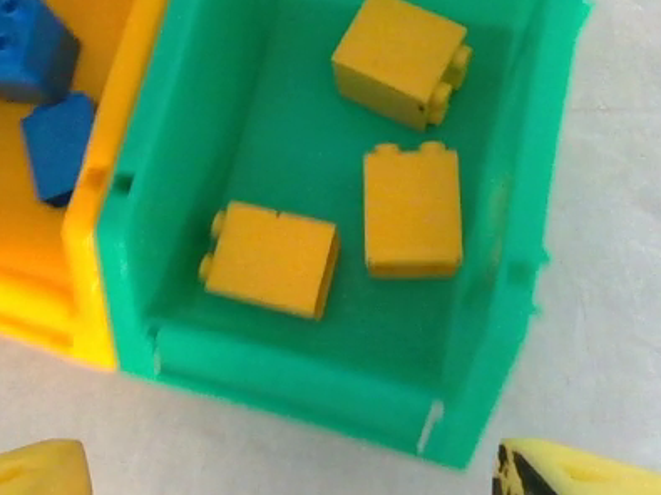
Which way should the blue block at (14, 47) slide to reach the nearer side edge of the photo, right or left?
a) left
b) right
a)

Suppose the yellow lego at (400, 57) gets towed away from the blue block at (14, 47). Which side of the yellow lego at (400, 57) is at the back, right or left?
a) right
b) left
b)

